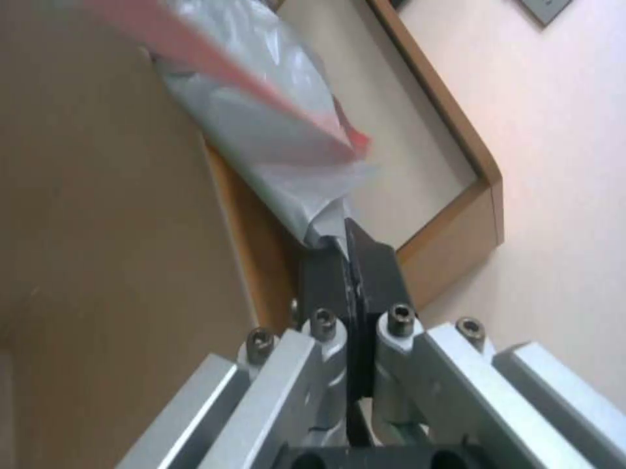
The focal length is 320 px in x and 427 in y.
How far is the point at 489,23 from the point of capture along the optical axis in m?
0.644

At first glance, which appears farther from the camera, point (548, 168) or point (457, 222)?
point (548, 168)

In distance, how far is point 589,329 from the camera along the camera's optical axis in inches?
20.67

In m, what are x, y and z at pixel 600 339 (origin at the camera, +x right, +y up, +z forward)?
(0.480, -0.131, 0.517)

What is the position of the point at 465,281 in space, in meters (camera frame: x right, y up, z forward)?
(0.310, -0.071, 0.634)

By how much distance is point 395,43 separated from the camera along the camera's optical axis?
40.3cm

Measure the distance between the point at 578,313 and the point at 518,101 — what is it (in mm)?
309

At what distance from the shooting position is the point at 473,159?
1.088ft

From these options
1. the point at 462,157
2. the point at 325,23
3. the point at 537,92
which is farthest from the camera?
the point at 537,92

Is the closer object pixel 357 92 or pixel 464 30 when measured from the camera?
pixel 357 92

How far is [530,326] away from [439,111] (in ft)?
1.319

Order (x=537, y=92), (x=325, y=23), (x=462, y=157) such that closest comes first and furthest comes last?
(x=462, y=157) → (x=325, y=23) → (x=537, y=92)

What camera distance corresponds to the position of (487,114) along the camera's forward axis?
633 mm

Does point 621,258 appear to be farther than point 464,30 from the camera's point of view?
No

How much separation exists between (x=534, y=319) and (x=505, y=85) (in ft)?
1.121

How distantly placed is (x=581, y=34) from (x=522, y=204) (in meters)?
0.245

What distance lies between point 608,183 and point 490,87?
0.779 ft

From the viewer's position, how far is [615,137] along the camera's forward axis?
526 mm

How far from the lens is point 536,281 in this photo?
22.46 inches

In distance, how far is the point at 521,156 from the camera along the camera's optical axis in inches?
23.48

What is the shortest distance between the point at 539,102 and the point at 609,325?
0.314m

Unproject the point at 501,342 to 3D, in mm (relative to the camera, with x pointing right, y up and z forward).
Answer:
(359, -153, 592)

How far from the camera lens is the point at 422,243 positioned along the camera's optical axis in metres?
0.357
